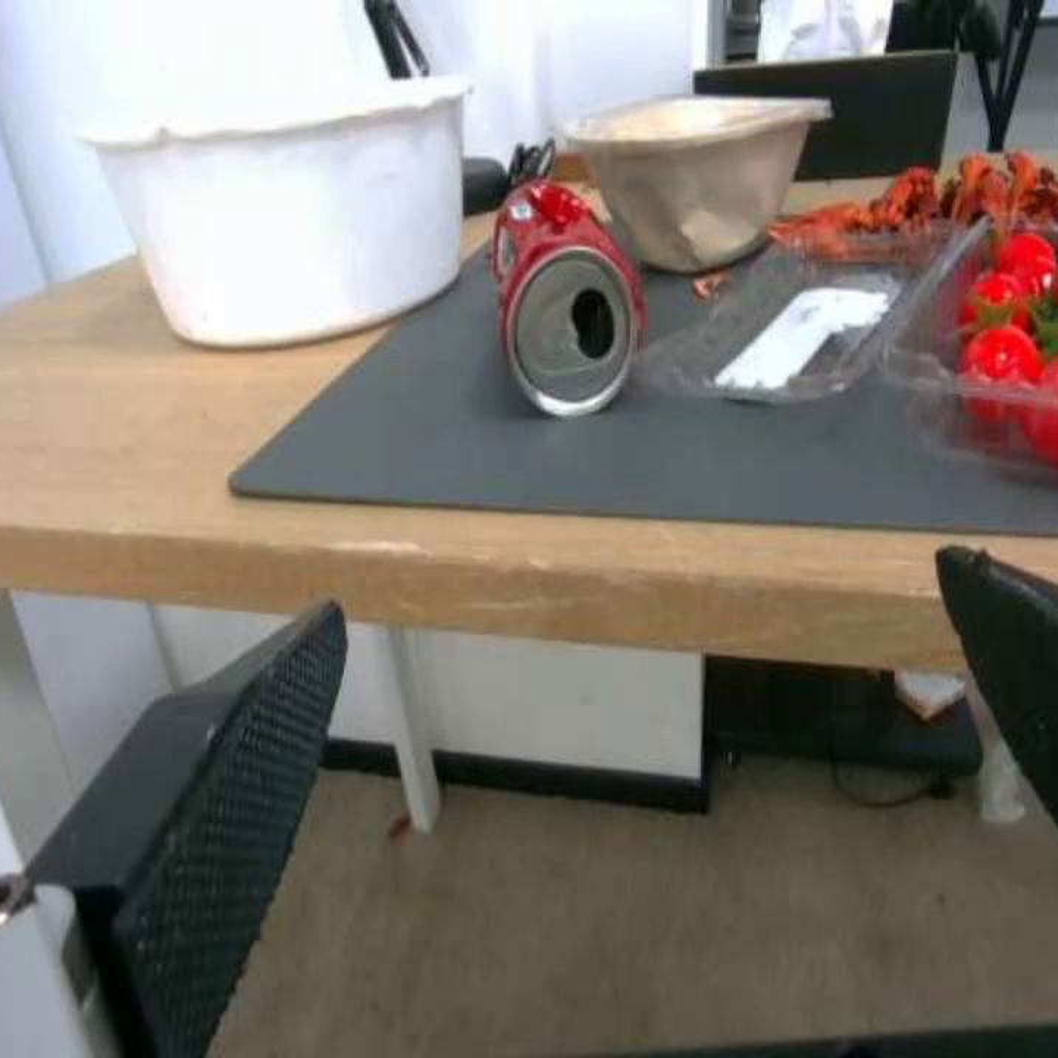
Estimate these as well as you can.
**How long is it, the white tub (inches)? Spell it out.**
seven inches

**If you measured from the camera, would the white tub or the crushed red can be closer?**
the crushed red can

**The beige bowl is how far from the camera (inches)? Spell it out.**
sixteen inches

